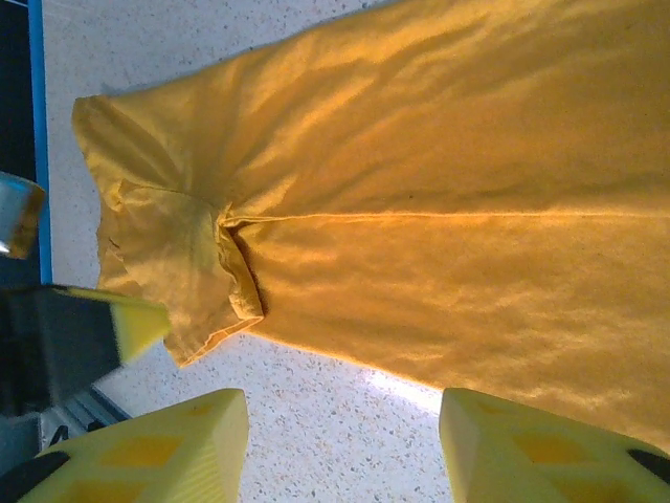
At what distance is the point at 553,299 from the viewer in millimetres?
191

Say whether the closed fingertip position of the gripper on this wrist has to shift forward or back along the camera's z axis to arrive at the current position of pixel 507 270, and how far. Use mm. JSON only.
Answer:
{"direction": "forward", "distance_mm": 109}

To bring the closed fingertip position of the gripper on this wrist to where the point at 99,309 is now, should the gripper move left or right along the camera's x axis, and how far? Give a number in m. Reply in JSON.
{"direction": "left", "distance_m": 0.125}

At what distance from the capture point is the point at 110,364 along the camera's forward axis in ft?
0.700

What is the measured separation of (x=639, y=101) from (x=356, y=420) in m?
0.230

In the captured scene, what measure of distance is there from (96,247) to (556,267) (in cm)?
48.8

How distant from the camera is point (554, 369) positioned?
19.3cm

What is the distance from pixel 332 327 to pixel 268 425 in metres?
0.118

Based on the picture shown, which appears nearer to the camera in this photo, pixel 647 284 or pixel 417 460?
pixel 647 284

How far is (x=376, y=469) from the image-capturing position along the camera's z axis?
26.5 cm

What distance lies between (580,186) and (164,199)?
32.2 cm

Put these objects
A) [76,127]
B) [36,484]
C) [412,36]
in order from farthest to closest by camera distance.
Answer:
[76,127] → [412,36] → [36,484]

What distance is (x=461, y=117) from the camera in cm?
21.0

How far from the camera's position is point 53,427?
633 mm

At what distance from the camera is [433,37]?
214 mm

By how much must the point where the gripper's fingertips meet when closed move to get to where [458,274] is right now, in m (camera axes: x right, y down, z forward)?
(0.063, -0.025, 0.125)

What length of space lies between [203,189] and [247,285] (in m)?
0.090

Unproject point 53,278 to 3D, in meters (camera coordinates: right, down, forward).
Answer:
(-0.406, 0.032, 0.583)

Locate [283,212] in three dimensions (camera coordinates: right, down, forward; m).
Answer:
(-0.036, -0.029, 0.278)

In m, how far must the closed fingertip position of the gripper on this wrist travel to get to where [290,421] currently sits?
0.238

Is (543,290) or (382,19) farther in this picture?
(382,19)

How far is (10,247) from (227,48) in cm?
20.2

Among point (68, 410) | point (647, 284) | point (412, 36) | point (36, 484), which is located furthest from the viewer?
point (68, 410)

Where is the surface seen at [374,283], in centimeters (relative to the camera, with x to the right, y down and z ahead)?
(2.3, 1.7, 24.9)

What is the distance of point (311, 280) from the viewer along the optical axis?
27.7 cm

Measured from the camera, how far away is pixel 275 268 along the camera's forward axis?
0.295 meters

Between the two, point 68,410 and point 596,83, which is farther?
point 68,410
